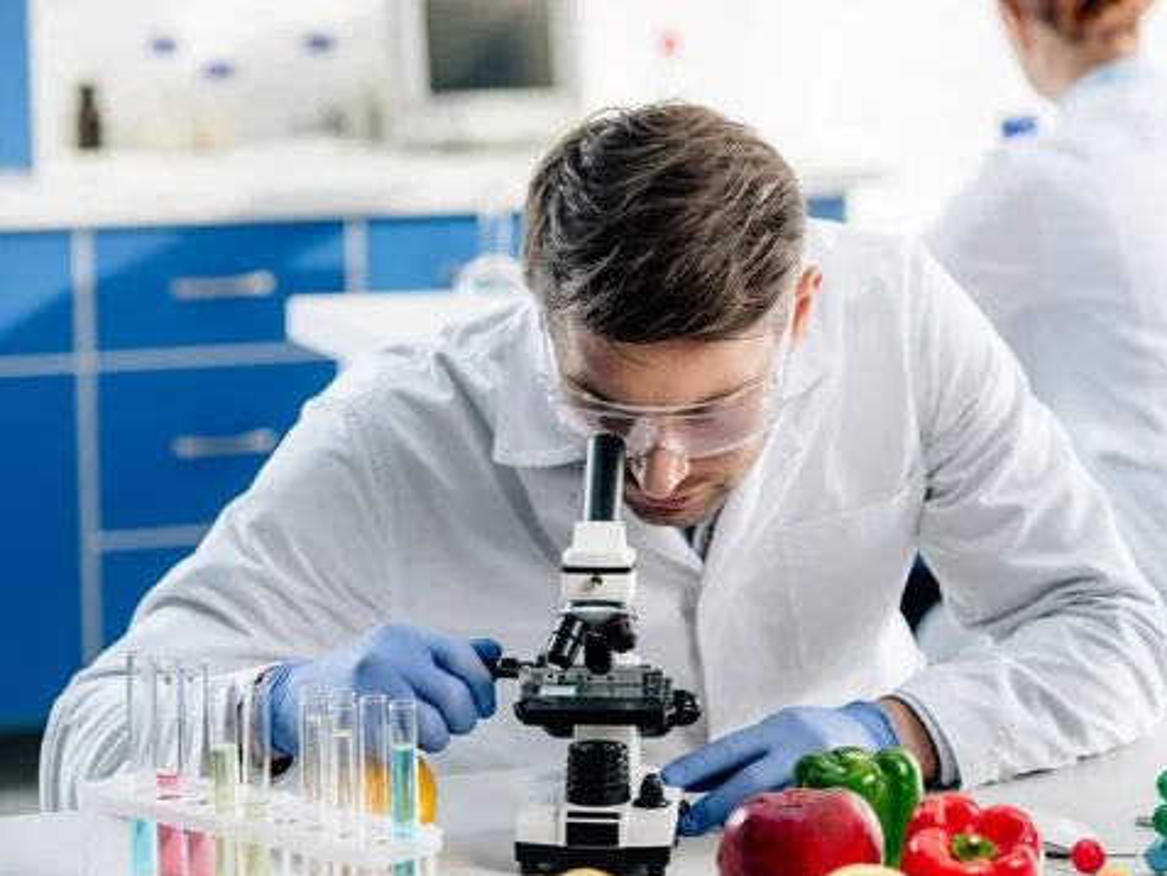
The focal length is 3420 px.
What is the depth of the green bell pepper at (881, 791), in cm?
203.0
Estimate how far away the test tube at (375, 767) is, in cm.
196.3
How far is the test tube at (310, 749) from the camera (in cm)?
197.9
